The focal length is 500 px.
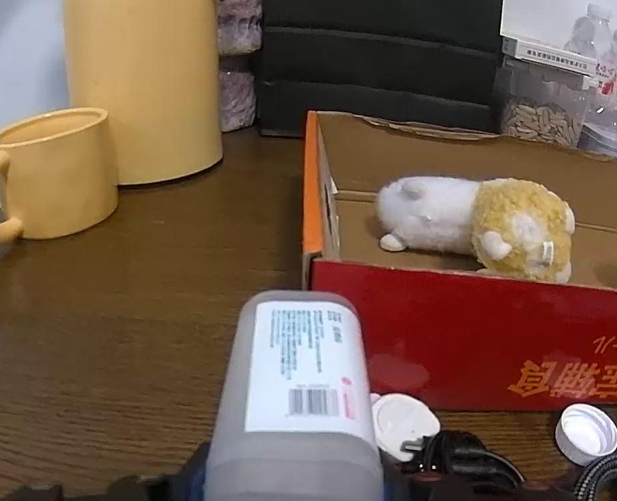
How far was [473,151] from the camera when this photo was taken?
1.215ft

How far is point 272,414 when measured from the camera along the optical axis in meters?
0.11

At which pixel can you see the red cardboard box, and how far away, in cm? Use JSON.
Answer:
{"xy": [541, 350], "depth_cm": 18.0}

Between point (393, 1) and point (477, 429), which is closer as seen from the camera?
point (477, 429)

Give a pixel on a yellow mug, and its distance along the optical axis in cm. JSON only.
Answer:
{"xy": [49, 184], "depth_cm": 30.7}

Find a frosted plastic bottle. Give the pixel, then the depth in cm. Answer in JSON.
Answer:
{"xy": [298, 430], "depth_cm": 10.3}

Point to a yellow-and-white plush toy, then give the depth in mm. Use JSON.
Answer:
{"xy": [481, 224], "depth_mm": 251}

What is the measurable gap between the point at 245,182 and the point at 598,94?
1.560 ft

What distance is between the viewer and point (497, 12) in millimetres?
462

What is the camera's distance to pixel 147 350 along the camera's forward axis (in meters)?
0.23

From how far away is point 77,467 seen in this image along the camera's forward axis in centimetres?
16.4

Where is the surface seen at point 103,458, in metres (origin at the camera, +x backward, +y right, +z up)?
(-0.168, -0.080, -0.079)

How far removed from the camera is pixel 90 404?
19.3 cm

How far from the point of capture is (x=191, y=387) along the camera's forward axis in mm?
207

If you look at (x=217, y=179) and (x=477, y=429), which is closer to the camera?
(x=477, y=429)

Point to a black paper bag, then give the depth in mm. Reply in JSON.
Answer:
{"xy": [381, 4], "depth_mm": 482}

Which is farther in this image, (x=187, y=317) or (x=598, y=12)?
(x=598, y=12)

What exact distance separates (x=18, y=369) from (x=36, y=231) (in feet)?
0.47

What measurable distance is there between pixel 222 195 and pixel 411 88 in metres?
0.26

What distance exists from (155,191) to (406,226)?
213 millimetres

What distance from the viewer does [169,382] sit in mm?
209

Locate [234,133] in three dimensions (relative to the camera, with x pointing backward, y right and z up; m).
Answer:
(-0.558, -0.084, 0.137)
